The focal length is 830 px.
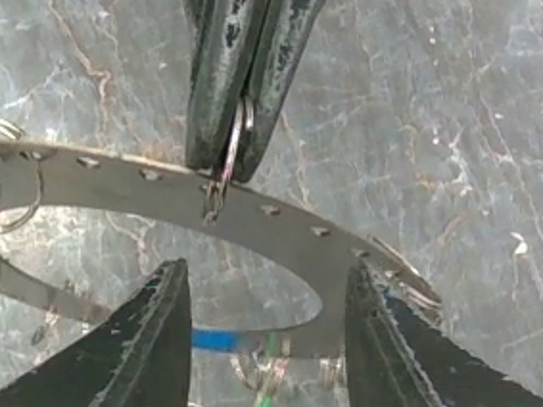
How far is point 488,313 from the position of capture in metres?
0.422

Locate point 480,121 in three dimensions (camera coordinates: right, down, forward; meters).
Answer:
(0.115, -0.045, 0.455)

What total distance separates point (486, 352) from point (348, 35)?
0.181 metres

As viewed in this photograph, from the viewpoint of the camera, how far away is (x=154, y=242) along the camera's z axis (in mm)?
389

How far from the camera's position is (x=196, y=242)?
394mm

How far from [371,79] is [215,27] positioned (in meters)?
0.319

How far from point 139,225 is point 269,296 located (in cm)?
7.0

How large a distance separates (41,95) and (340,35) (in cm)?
16.1

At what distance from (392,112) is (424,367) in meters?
0.357

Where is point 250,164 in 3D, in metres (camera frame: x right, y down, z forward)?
(-0.004, -0.007, 0.145)

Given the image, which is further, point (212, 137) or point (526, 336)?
point (526, 336)

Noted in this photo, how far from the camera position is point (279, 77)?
0.138 m

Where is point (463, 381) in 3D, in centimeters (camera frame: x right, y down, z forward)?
(2.1, 1.9, 9.1)

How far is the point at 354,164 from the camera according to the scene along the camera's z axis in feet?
1.402

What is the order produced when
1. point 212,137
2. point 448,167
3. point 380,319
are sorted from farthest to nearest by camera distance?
point 448,167 > point 212,137 > point 380,319

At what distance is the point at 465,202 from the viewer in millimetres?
437

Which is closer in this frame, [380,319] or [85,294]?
[380,319]

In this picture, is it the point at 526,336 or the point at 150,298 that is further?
the point at 526,336

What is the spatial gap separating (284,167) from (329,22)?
0.296 feet

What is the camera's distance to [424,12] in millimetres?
467

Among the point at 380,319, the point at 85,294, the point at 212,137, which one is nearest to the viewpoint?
the point at 380,319

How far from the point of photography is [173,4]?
1.405 feet

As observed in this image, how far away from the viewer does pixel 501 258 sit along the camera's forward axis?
0.433 meters
